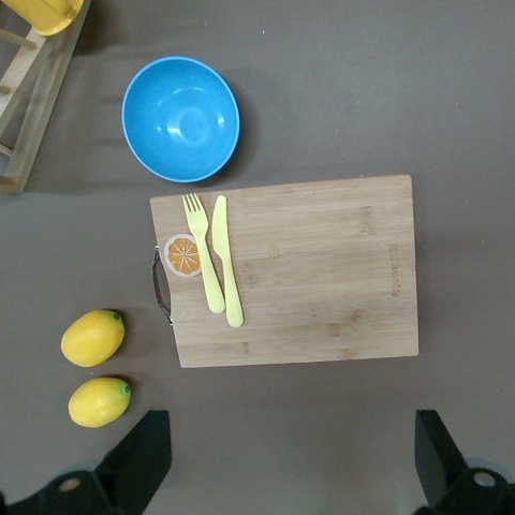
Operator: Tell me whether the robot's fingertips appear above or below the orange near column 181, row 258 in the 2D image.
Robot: below
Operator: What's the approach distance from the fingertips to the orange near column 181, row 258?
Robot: 381 millimeters
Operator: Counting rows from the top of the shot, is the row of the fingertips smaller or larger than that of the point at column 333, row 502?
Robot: smaller
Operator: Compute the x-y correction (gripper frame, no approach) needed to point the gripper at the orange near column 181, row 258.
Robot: 171 millimeters to the left, 34 millimeters up
